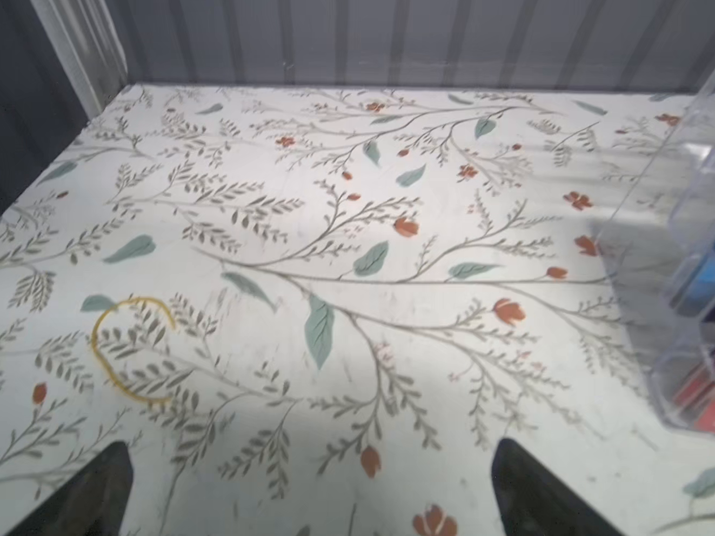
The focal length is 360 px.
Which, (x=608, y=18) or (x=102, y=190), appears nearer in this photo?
(x=102, y=190)

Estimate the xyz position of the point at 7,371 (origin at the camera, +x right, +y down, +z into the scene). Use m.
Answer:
(-0.173, 0.048, 0.160)

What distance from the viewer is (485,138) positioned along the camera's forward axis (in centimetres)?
30.4

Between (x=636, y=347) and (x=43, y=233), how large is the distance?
0.346 metres

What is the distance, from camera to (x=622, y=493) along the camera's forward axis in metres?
0.156

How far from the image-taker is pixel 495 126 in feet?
1.035

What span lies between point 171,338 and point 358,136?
20.6 centimetres

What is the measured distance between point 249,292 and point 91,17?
0.360 metres

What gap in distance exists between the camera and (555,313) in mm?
204

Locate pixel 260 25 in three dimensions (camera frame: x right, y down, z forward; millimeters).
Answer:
(-101, -233, 355)

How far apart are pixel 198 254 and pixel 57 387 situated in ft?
0.308

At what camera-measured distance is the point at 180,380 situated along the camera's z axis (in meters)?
0.166

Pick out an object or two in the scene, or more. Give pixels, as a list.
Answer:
- thin yellow ring (132, 348)

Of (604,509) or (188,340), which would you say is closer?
(604,509)

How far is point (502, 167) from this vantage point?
280mm

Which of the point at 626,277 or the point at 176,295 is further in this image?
the point at 626,277

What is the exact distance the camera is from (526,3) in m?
0.346

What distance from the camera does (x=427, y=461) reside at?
0.155 metres
